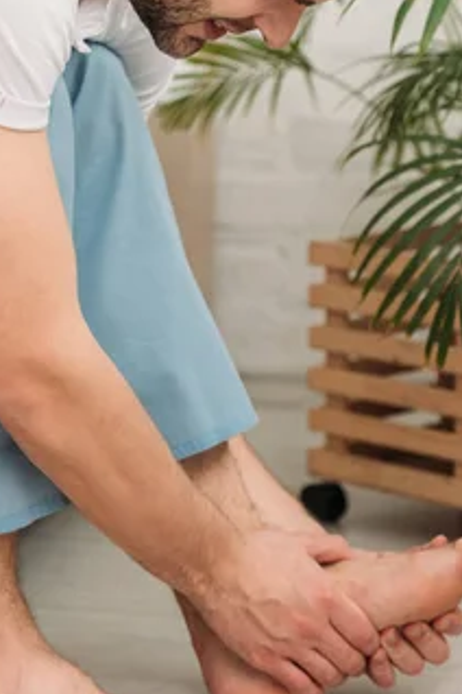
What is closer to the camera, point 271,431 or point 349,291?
point 349,291

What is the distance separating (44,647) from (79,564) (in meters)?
0.53

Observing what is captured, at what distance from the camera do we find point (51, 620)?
1.87 meters

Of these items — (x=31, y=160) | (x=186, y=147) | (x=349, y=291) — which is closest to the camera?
(x=31, y=160)

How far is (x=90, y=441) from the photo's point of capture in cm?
140

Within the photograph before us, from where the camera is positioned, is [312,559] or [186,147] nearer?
[312,559]

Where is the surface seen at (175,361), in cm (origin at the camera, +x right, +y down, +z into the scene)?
(-5, 1, 157)

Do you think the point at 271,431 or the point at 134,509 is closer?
the point at 134,509

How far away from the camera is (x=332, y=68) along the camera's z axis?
9.41 feet

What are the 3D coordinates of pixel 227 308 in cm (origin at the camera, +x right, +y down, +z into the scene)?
(-1, -6, 297)

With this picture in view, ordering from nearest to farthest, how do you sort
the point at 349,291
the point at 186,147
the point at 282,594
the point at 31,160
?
the point at 31,160, the point at 282,594, the point at 349,291, the point at 186,147

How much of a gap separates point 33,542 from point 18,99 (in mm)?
948

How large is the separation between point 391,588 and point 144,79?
0.52m

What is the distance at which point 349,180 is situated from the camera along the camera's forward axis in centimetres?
289

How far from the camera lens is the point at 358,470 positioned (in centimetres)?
218

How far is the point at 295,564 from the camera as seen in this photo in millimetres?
1561

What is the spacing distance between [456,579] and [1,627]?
1.29 feet

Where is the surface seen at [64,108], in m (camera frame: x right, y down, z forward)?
(-0.14, -0.19, 1.49)

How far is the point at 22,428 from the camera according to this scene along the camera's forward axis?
4.63 ft

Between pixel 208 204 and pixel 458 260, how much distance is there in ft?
3.40

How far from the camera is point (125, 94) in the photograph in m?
1.58

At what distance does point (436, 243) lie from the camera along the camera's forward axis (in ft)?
6.21

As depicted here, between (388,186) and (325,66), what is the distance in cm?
22
